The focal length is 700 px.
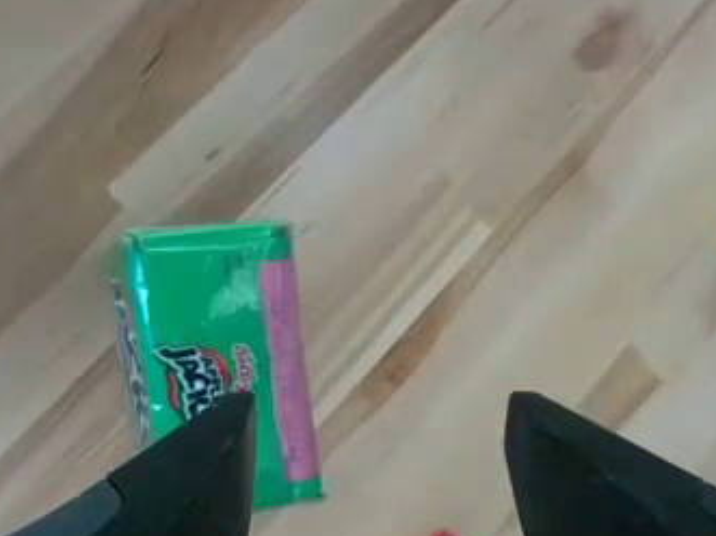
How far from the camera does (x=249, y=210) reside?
11.43 inches

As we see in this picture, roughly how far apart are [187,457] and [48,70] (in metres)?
0.230

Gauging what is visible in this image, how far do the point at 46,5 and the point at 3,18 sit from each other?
1.6 cm

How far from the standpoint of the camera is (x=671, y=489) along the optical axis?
73 millimetres

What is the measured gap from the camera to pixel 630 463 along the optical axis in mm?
80

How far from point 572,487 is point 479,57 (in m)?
0.277

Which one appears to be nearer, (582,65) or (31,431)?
(31,431)

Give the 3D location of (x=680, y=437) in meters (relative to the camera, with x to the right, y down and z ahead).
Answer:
(0.170, 0.090, 0.372)

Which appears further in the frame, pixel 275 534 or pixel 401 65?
pixel 401 65

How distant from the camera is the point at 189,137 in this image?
28.2cm

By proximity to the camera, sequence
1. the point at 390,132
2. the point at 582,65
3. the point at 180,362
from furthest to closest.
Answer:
the point at 582,65
the point at 390,132
the point at 180,362

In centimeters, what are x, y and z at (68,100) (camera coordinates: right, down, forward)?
(-11.1, -6.4, 26.5)

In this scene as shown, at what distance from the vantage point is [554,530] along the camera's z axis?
0.287 ft

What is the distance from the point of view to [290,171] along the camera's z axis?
0.297 meters

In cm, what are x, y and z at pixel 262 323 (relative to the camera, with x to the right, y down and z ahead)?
(-2.3, 1.3, 16.3)

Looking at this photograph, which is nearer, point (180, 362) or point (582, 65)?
point (180, 362)

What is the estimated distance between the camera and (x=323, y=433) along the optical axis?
30.1 cm

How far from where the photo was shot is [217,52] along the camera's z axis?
0.286m

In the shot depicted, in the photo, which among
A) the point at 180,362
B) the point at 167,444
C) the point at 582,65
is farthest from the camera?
the point at 582,65

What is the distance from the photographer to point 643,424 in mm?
363

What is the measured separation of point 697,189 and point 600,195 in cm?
6.3

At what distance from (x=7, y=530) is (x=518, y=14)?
1.027ft
